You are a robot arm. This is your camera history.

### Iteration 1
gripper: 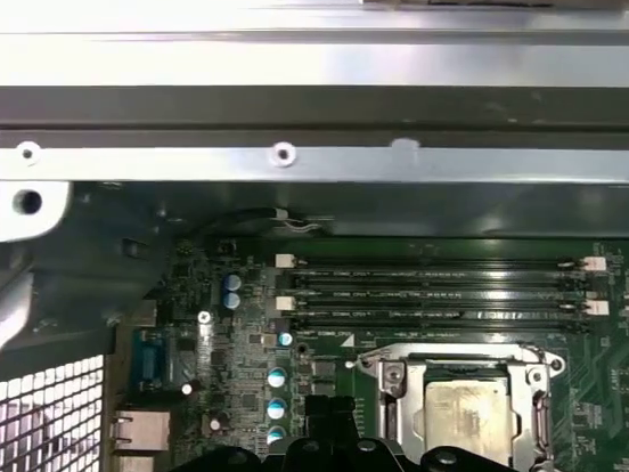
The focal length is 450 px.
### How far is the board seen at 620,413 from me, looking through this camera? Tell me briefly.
0.224 meters from the camera.

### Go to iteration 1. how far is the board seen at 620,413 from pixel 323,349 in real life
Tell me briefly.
Around 0.149 meters.

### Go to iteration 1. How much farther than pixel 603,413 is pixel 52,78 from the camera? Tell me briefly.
It's 0.039 meters farther away.


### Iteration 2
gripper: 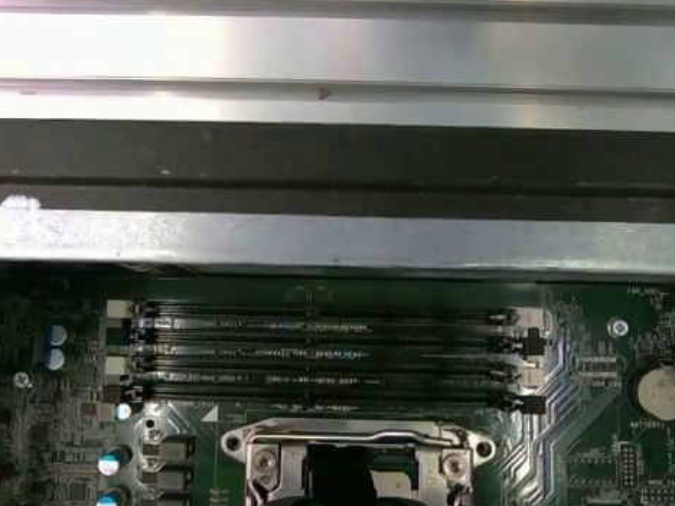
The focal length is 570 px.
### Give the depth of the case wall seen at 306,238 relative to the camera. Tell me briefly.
Its depth is about 0.073 meters.

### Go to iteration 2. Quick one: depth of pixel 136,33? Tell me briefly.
0.253 meters.


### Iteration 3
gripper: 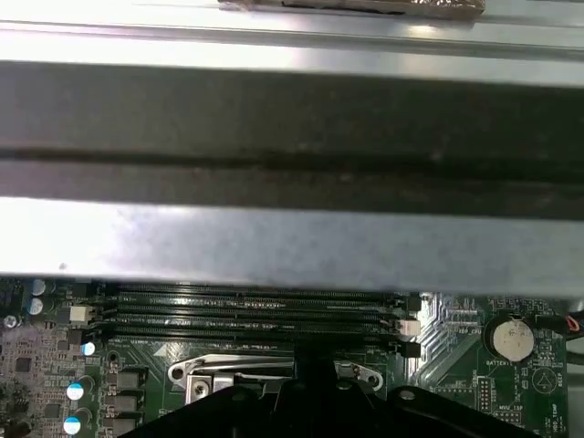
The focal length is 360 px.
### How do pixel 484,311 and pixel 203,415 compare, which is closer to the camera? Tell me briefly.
pixel 203,415

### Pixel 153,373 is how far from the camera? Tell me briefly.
Pixel 153,373 sits about 0.172 meters away.

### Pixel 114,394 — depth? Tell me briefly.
It's roughly 0.171 meters from the lens.


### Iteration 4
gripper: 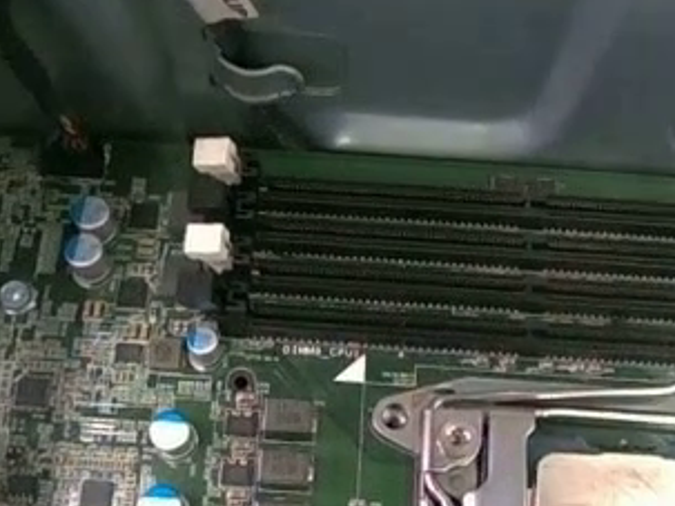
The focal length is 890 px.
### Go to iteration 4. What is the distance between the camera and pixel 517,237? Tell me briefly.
It's about 0.198 meters away.

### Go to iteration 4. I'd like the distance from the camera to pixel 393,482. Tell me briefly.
0.174 meters or so.

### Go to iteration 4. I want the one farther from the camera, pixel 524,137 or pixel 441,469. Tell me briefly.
Pixel 524,137 is the more distant one.

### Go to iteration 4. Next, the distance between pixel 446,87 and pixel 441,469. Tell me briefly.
I'd say 0.081 meters.

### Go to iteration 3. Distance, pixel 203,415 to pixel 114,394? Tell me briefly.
That's roughly 0.102 meters.

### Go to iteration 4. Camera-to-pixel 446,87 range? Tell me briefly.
It's roughly 0.194 meters from the lens.

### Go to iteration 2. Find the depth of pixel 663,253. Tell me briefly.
It's about 0.076 meters away.

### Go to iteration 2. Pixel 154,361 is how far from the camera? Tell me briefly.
I'd say 0.211 meters.

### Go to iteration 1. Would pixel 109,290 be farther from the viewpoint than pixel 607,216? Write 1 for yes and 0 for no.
0

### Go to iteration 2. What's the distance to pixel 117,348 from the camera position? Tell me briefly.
0.200 meters or so.

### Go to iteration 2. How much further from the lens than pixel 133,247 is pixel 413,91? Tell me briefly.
Close to 0.187 meters.

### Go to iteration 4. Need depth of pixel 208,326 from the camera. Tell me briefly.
Close to 0.179 meters.

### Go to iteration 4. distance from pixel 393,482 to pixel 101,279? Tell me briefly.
Approximately 0.076 meters.

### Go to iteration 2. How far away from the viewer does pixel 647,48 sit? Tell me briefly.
Approximately 0.264 meters.

